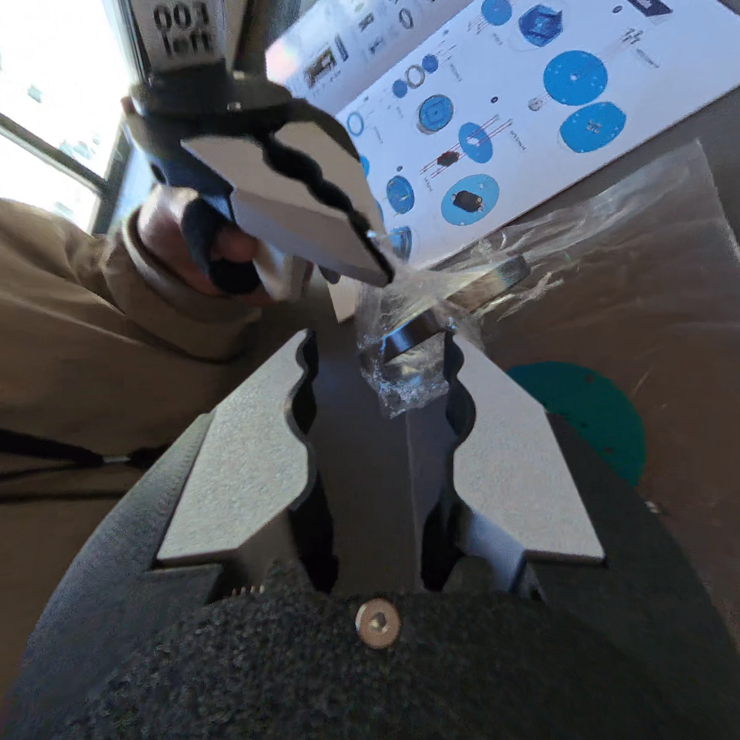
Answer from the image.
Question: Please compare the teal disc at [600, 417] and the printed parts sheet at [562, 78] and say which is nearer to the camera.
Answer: The teal disc.

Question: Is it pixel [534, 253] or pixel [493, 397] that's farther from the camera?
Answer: Pixel [534, 253].

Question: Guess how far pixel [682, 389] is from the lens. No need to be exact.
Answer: About 160 mm.

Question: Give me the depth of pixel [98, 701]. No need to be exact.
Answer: About 44 mm.

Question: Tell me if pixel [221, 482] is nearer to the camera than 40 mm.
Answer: No.

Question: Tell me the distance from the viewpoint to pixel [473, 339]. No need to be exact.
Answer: About 152 mm.

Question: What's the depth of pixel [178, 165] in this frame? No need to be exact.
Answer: About 142 mm.

